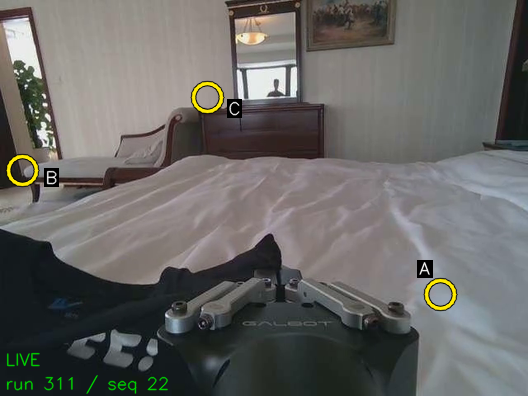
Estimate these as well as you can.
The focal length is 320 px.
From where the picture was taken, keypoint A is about 40 cm away.
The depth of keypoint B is 435 cm.
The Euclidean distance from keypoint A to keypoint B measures 529 cm.
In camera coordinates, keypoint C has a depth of 347 cm.
